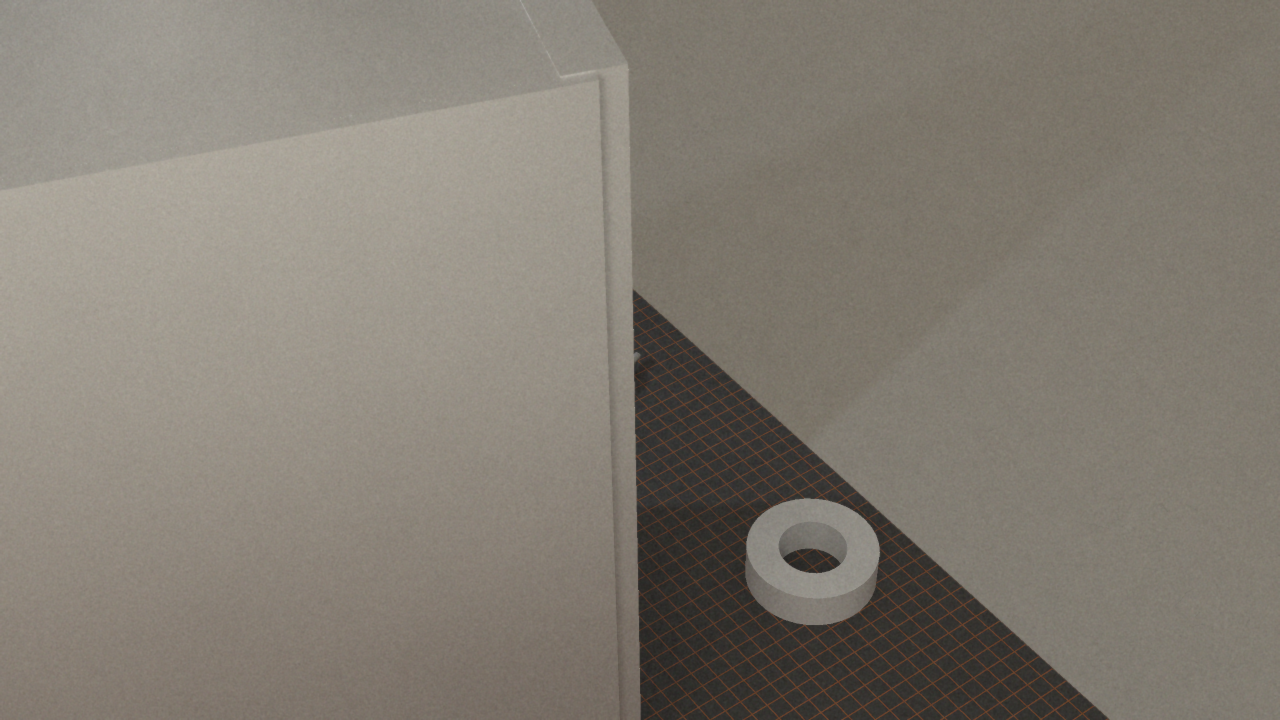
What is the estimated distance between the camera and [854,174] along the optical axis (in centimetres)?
264.9

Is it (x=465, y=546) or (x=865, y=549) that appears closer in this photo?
(x=465, y=546)

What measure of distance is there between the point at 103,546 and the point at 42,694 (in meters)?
0.06

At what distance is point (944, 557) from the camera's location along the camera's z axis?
6.805 feet

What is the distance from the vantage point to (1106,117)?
9.038ft

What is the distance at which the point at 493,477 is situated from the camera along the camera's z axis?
45.1cm

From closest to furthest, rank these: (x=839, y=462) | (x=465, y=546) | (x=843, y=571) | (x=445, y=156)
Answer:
(x=445, y=156) < (x=465, y=546) < (x=843, y=571) < (x=839, y=462)

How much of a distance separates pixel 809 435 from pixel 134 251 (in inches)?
74.44

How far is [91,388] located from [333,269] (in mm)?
61

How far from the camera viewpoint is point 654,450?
881mm

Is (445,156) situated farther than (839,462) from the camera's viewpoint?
No

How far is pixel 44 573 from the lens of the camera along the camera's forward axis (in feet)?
1.39

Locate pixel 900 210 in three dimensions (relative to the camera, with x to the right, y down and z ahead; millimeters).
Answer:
(388, -223, 2581)

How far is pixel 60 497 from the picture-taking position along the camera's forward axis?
0.41 m

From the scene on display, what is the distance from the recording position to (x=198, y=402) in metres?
0.40

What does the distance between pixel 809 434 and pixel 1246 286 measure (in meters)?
0.70

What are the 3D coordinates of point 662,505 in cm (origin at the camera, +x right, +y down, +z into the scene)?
(1.1, 7.2, 85.3)

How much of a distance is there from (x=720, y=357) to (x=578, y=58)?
1962mm

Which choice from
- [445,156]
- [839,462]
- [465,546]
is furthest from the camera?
[839,462]

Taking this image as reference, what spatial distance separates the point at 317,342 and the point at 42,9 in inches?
3.99

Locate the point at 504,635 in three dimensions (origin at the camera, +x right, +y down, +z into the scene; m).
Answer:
(-0.039, 0.079, 0.494)

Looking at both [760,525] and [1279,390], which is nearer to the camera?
[760,525]

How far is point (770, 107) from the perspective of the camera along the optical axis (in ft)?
9.14
